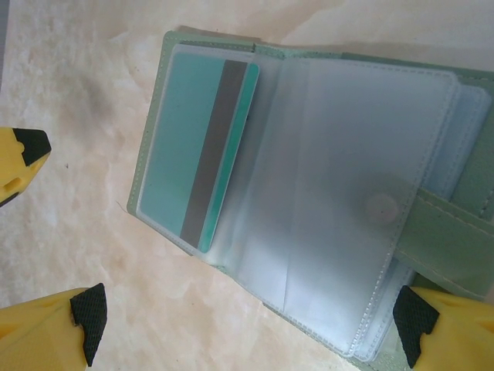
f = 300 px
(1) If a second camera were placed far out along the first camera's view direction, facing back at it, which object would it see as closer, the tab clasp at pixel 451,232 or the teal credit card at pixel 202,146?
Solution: the teal credit card
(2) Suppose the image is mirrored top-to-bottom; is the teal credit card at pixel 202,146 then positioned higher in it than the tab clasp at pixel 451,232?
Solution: no
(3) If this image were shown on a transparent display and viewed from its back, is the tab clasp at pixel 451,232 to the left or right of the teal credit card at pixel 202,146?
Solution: left
